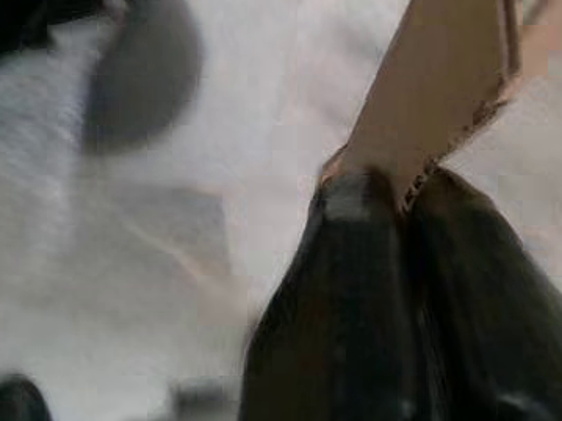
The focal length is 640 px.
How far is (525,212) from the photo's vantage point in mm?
688

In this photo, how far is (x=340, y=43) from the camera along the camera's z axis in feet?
2.282

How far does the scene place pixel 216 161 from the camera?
69.8cm

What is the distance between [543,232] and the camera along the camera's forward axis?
0.687 m

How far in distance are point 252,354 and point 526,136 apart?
68.4 centimetres

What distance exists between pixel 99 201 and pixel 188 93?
15.2 cm

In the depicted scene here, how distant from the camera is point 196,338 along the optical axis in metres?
0.700

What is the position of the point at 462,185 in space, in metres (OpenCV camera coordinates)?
(0.022, -0.003, 0.076)

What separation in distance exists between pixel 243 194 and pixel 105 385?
0.814ft

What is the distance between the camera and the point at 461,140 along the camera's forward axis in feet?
0.232

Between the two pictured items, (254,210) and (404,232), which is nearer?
(404,232)

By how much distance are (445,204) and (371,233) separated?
1.1 cm

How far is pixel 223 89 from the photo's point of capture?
2.295 ft

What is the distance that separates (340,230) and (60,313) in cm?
68.9

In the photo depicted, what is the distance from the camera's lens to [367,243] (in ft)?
0.219

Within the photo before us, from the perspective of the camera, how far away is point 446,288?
0.066m

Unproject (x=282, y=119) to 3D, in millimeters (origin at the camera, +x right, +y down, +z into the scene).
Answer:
(2, -100, 697)

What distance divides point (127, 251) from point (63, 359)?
0.132 m

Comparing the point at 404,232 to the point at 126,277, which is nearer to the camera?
the point at 404,232

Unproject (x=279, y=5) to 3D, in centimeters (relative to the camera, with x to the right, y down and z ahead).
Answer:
(-0.2, -23.0, 69.8)
